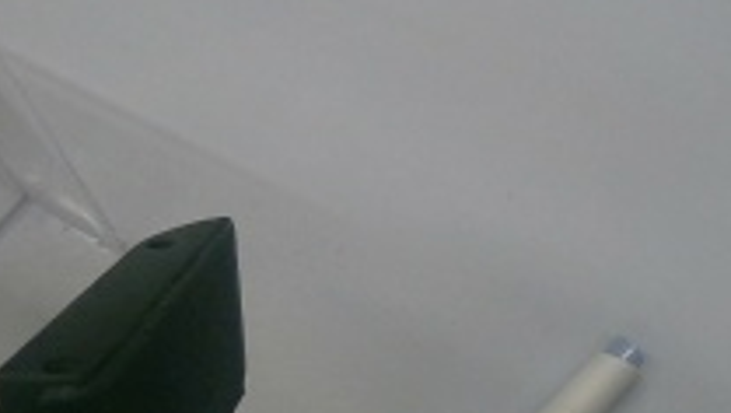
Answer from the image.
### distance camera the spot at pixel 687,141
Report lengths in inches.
Its depth is about 10.0 inches.

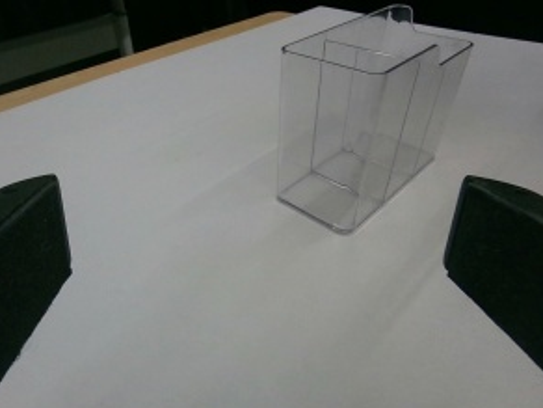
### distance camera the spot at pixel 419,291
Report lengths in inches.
Its depth is about 8.9 inches.

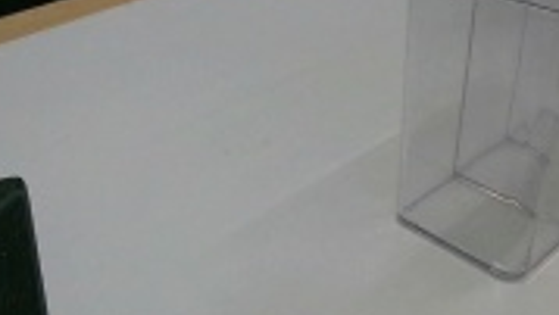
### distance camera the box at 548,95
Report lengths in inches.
Its depth is about 8.2 inches.

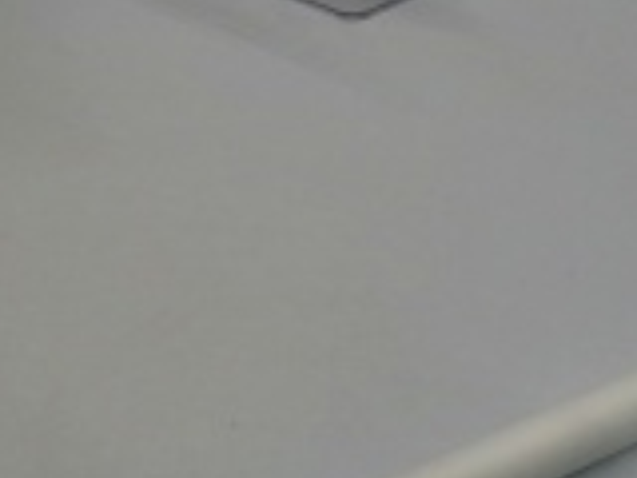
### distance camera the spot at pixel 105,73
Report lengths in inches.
Its depth is about 12.0 inches.

